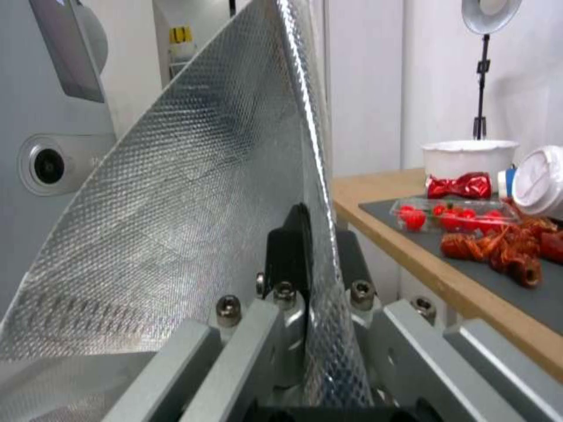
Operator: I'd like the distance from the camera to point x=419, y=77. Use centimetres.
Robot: ~131.1 cm
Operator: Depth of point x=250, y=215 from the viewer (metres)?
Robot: ~0.181 m
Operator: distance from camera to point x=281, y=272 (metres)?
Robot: ~0.104 m
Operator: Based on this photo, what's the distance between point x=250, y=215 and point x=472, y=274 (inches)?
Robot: ~13.6 in
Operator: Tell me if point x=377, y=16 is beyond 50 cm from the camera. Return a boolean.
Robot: True
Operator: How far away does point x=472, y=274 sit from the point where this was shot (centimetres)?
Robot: ~37.9 cm
